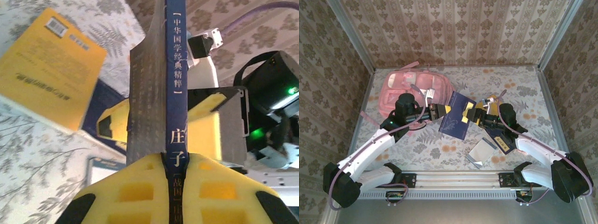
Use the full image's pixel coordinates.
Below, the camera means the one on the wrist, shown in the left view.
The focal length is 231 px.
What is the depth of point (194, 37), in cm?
23.6
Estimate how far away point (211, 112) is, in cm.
16.2
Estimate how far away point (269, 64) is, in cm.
25.8
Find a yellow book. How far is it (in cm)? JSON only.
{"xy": [44, 76], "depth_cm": 36.3}
